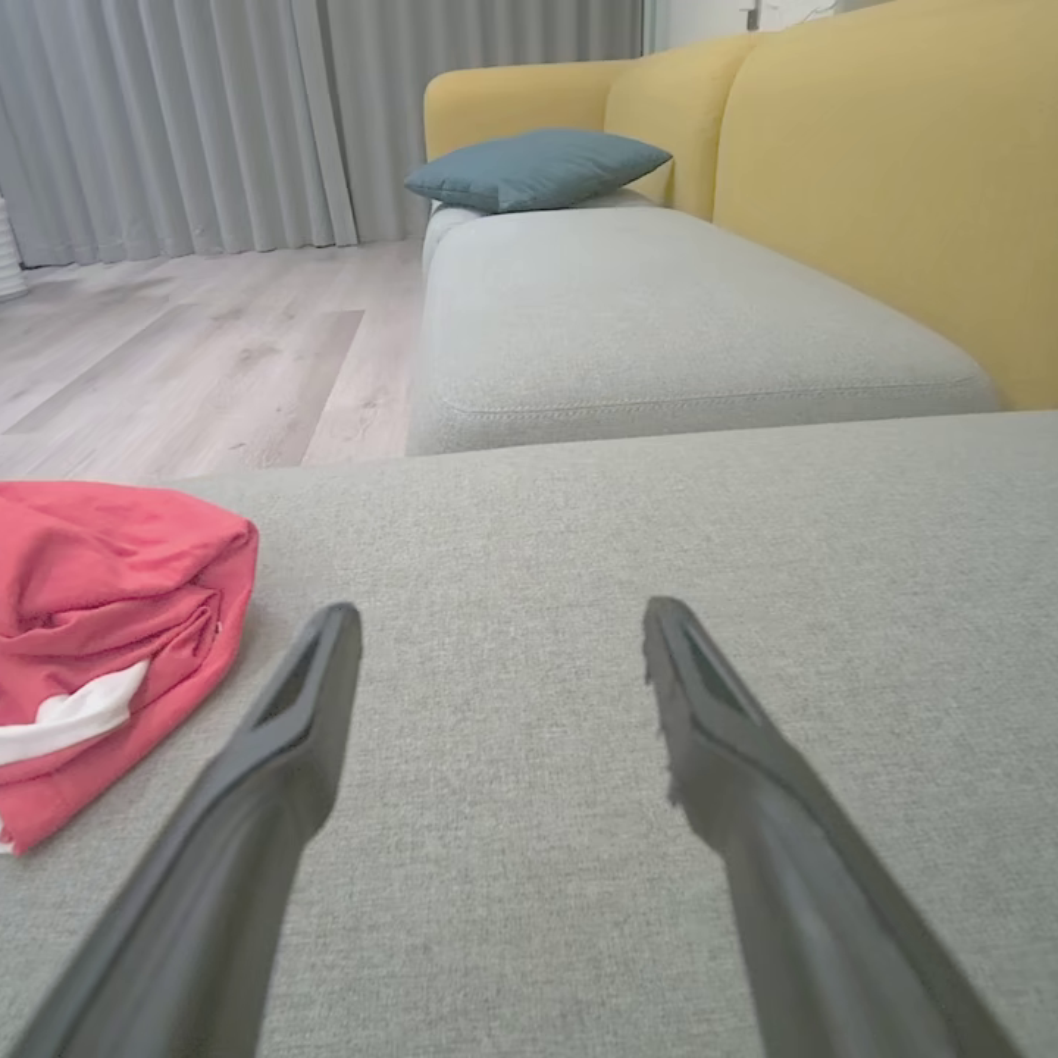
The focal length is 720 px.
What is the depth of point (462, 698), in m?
0.27
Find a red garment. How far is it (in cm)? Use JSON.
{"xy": [83, 585], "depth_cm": 26.8}
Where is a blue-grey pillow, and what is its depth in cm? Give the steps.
Position in the image: (553, 166)
Opposite edges: (405, 183), (670, 157)
Size in pixels = sqrt((670 - 405)^2 + (183 - 157)^2) = 266 px
Actual size ≈ 64.3 cm
Depth = focal length * actual size / size in pixels = 720 * 64.3 / 266 = 174.0 cm
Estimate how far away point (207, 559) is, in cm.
29.4
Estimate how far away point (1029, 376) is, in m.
0.68
